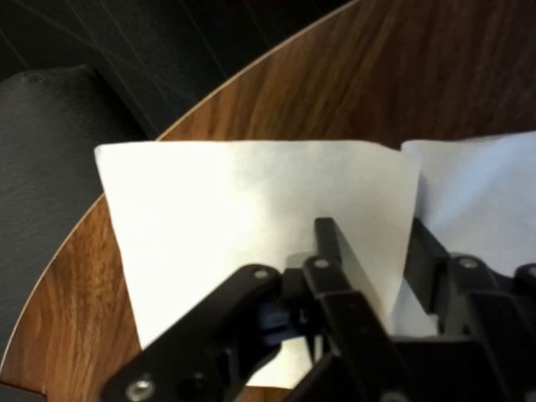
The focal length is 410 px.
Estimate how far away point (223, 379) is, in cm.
9.6
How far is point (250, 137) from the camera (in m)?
0.15
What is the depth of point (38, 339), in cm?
19.7
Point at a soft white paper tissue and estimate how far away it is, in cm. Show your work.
Location: (217, 202)
Opposite edges: (119, 246), (410, 225)
Size in pixels = √((410 − 119)² + (246 − 225)²) = 292 px
Actual size ≈ 12.1 cm
Depth = focal length × actual size / size in pixels = 410 × 12.1 / 292 = 17.0 cm
